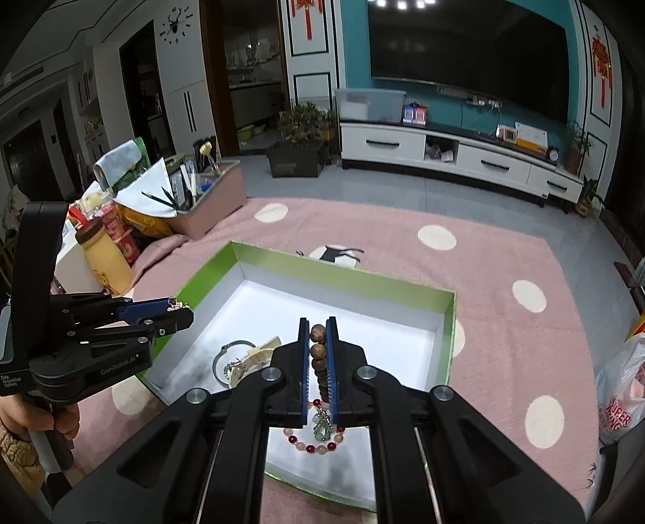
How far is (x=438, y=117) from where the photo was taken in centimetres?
151.8

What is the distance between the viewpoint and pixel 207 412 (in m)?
0.060

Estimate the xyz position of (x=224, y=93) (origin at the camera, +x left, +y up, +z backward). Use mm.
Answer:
(1012, 1798, -2064)

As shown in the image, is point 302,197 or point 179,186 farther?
point 302,197

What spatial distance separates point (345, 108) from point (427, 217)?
1.417 metres

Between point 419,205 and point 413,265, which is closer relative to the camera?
point 413,265

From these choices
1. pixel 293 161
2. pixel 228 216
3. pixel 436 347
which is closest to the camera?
pixel 436 347

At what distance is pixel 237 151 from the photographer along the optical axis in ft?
8.365

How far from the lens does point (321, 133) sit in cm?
175.9

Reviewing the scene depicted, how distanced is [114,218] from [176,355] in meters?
0.324

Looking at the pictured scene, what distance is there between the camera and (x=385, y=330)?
10.74 inches

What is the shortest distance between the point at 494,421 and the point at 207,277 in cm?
36.6

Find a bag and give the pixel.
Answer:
(617, 407)

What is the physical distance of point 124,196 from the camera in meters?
0.425

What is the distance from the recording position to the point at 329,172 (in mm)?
1778

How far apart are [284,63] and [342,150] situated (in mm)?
967

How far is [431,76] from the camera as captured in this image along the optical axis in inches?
50.38

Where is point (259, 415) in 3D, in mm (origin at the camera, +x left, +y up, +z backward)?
(17, -44, -60)
